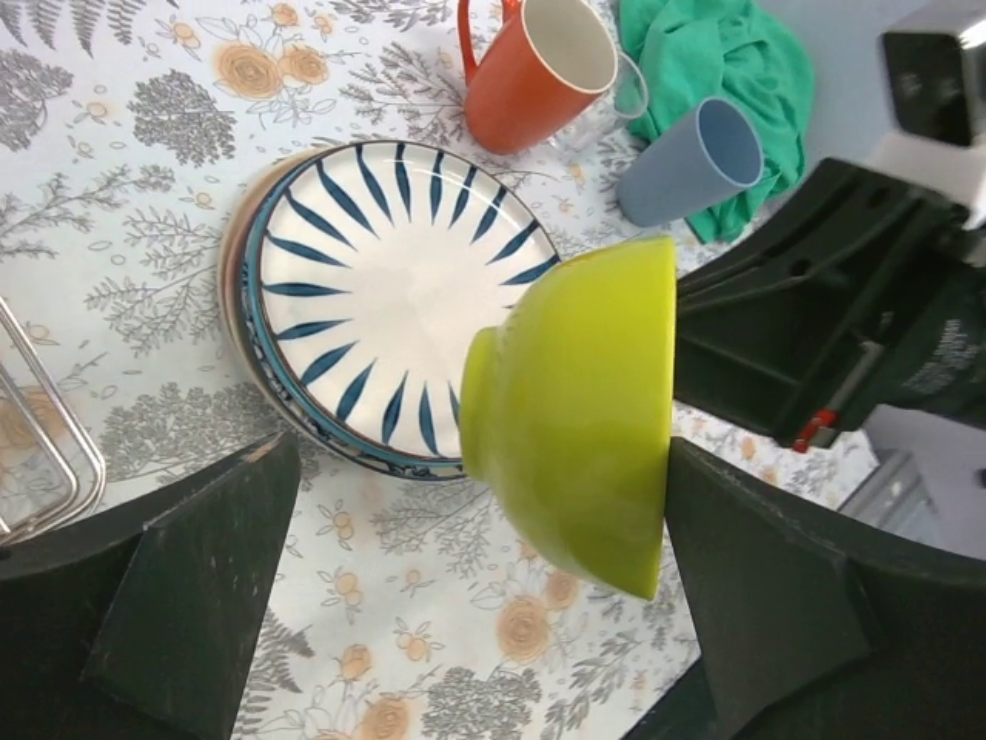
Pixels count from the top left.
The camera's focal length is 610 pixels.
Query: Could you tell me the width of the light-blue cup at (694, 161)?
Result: Best guess: 6.9 cm.
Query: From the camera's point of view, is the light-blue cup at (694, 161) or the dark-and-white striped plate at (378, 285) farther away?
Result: The light-blue cup sits farther back.
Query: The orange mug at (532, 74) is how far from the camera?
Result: 39.5 cm.
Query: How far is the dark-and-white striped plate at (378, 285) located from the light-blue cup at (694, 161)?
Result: ~27.2 cm
